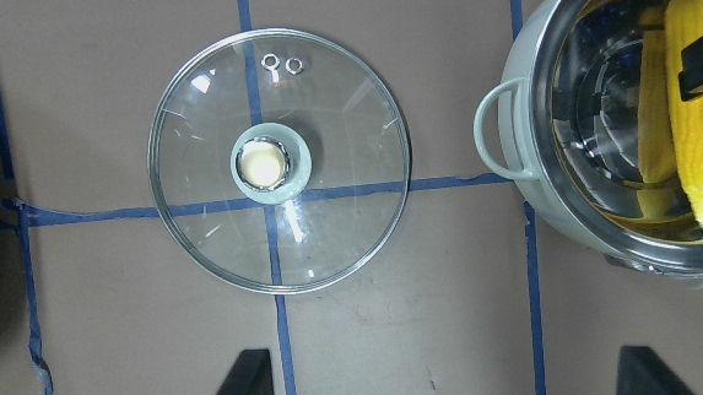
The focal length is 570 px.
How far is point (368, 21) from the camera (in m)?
0.508
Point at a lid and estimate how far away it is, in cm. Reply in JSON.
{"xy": [279, 163], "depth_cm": 45.6}
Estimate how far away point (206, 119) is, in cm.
52.1
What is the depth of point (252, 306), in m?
0.542
